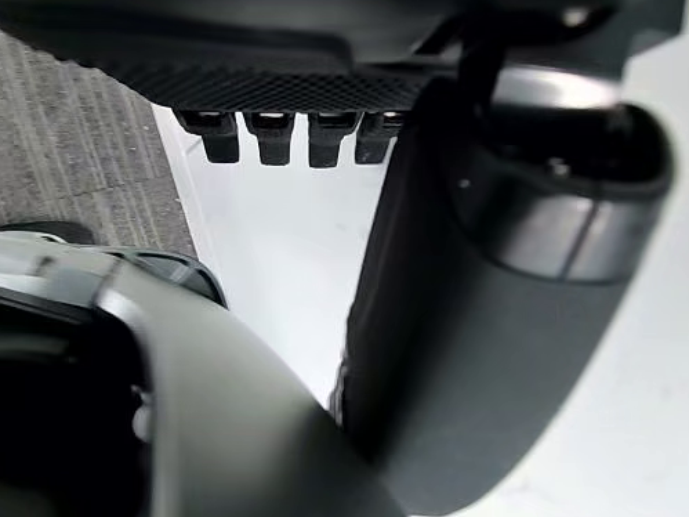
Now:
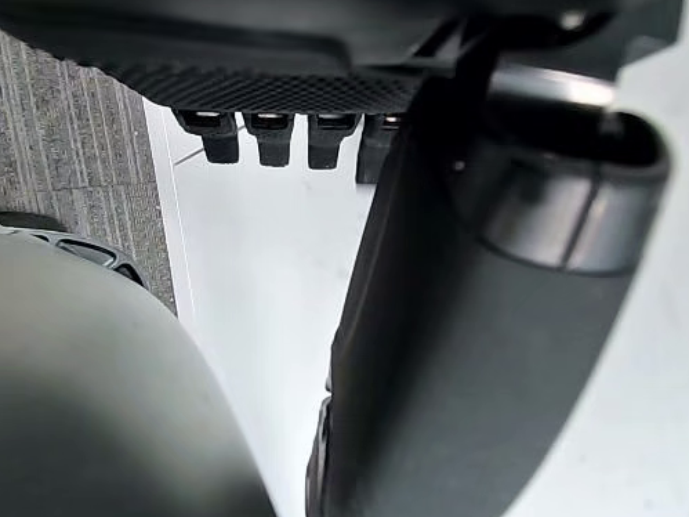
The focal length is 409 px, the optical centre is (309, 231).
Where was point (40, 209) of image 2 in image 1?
[64, 216]
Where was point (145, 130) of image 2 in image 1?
[154, 125]
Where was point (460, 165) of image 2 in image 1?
on the gripper
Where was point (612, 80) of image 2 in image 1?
on the gripper
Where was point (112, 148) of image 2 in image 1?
[125, 146]
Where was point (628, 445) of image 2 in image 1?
out of view
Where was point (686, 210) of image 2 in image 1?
out of view
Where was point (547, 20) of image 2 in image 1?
on the gripper
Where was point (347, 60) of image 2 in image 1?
on the gripper
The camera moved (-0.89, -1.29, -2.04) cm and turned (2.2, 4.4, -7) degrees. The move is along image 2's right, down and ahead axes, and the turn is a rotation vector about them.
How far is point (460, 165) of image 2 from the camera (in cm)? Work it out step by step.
Match in image 1: it moves with the camera, so can't triangulate
Depth ≈ 4.2 cm
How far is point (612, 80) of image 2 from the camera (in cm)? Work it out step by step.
Match in image 1: it moves with the camera, so can't triangulate
Depth ≈ 4.5 cm
